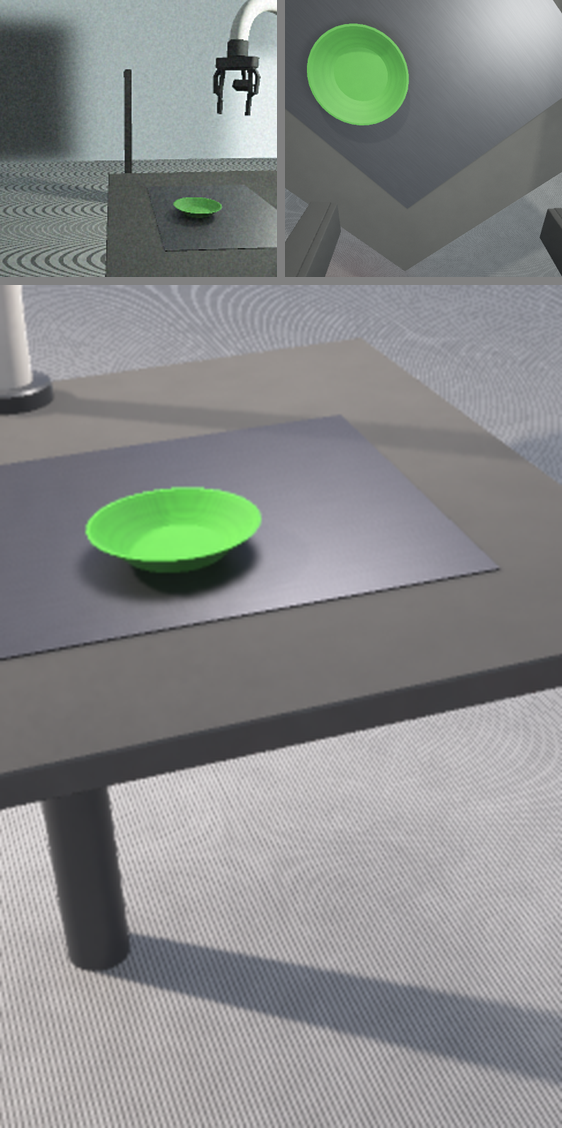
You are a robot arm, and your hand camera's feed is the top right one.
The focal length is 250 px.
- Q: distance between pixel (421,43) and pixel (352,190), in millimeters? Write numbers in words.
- two hundred ninety-three millimetres
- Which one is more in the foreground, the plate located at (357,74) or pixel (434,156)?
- the plate located at (357,74)
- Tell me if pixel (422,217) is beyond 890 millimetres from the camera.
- no
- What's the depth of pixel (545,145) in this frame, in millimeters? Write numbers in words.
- four hundred thirty millimetres
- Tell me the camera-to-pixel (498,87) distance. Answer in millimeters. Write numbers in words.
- three hundred eighty millimetres
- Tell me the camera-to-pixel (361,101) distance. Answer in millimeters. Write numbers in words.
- three hundred eighty-two millimetres
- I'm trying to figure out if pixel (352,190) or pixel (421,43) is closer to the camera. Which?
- pixel (421,43)
